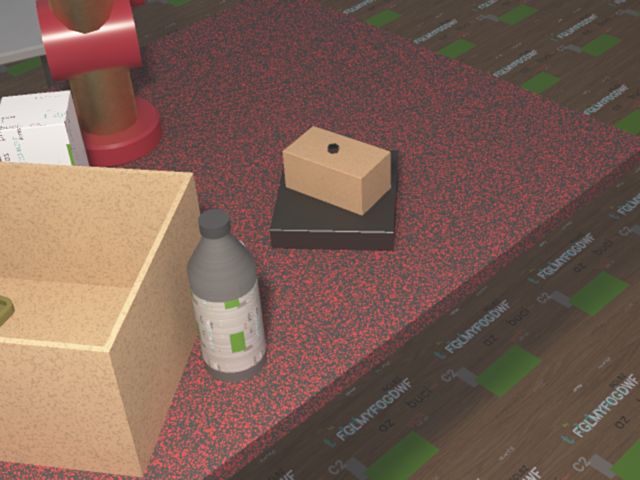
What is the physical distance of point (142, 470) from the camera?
0.915 metres

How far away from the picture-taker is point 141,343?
34.96 inches

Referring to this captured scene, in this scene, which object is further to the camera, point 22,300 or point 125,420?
point 22,300

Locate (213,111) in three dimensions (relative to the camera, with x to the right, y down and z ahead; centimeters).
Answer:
(-15.7, -18.9, 142.3)

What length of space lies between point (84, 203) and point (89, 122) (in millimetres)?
294

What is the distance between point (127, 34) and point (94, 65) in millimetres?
61

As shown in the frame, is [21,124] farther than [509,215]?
No

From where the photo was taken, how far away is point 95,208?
1054mm

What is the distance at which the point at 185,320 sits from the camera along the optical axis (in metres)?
1.016

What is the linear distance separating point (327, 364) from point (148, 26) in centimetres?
263.0

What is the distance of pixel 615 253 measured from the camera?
2.343 metres

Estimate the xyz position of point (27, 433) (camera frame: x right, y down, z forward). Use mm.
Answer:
(-274, 181, 905)

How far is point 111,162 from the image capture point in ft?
4.322

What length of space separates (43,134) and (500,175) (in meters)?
0.576

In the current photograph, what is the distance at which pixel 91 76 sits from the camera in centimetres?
126.6

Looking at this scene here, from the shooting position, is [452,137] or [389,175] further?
[452,137]

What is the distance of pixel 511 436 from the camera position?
1932 millimetres
